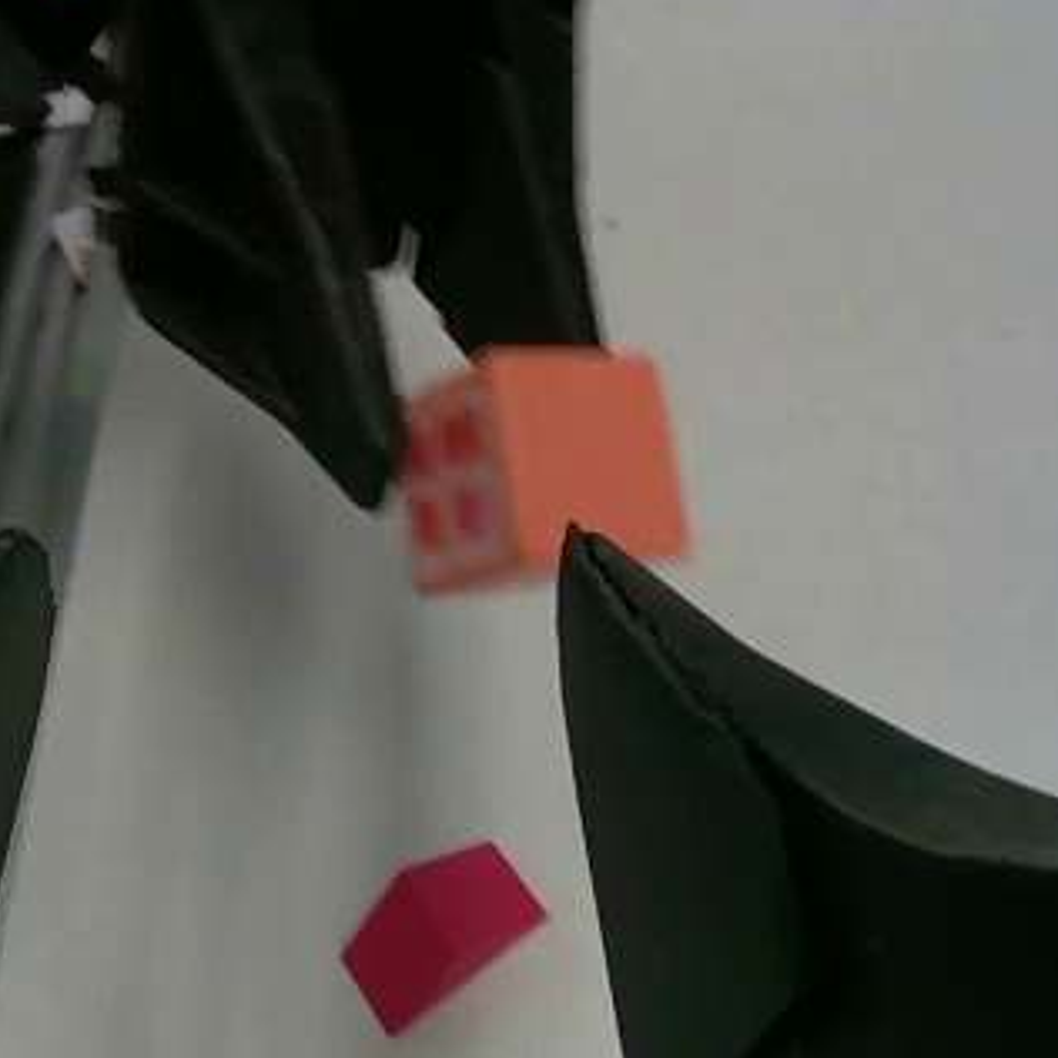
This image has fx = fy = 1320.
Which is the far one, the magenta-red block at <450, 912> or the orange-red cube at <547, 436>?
the magenta-red block

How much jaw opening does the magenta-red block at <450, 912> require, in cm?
3.3 cm

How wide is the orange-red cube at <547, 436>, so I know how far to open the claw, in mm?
39 mm

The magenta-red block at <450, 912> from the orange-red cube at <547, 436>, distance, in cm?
24.0 cm

